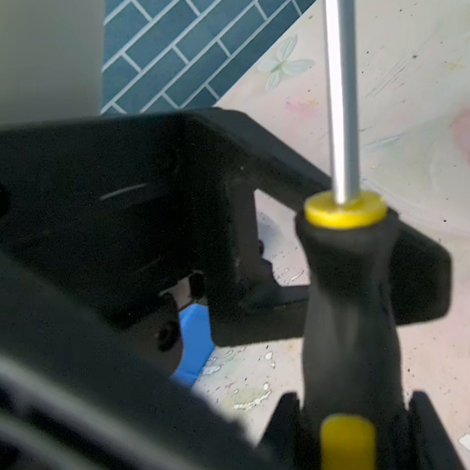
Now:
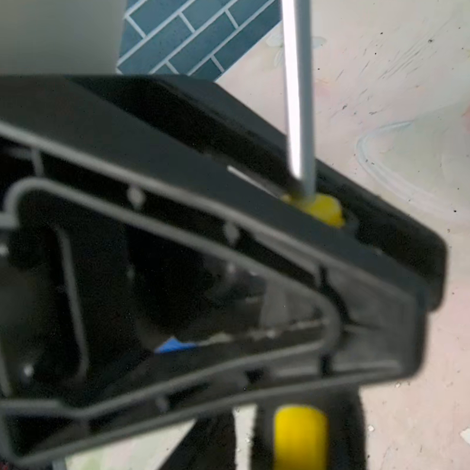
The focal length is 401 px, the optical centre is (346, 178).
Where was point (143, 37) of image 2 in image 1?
[138, 71]
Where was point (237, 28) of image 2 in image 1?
[229, 56]
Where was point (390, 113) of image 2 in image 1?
[379, 129]
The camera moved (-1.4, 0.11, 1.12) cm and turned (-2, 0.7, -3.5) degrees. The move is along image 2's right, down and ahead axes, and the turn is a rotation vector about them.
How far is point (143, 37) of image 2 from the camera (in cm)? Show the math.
Match in image 1: (138, 71)
Lens distortion: small, but non-square pixels can throw off triangulation
Estimated depth ≈ 61.3 cm
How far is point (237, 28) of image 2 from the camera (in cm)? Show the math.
Match in image 1: (229, 56)
Lens distortion: small, but non-square pixels can throw off triangulation
Estimated depth ≈ 69.1 cm
